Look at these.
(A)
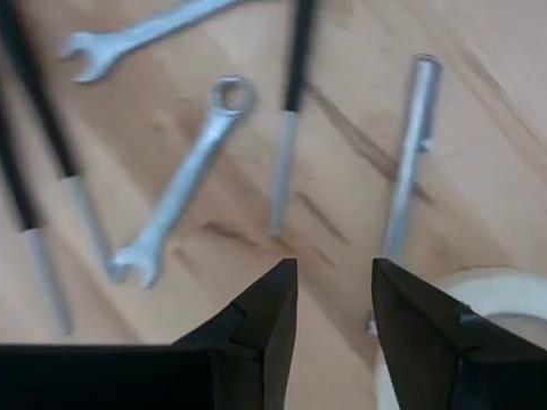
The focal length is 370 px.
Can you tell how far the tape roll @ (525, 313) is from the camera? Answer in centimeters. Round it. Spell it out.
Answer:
fifteen centimetres
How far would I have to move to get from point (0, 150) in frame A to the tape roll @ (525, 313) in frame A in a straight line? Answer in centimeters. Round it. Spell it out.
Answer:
twenty-seven centimetres
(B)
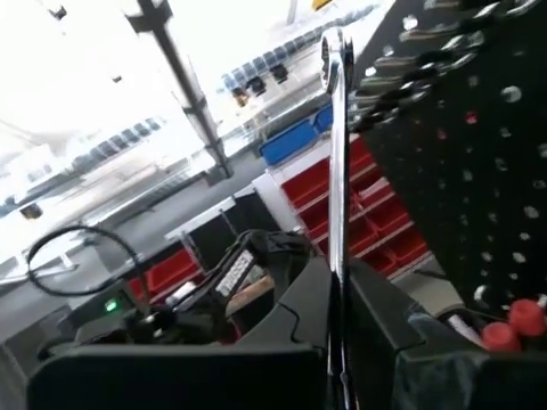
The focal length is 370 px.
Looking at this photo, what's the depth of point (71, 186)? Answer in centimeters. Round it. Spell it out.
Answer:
three hundred eighty-two centimetres
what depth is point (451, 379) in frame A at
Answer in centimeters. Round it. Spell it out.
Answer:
six centimetres
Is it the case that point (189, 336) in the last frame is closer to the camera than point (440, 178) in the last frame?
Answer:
no
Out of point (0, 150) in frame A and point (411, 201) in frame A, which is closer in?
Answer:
point (411, 201) in frame A
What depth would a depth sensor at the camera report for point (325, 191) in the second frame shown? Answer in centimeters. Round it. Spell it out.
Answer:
three hundred forty-four centimetres
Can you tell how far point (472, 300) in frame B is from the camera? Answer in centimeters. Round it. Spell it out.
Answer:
twenty-five centimetres
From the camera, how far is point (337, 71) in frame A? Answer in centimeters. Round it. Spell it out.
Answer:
eighteen centimetres
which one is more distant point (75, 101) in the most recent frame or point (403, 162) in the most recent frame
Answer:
point (75, 101) in the most recent frame
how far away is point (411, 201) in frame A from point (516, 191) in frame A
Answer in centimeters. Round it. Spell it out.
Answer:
five centimetres
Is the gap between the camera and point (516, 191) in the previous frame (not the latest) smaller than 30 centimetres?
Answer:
yes
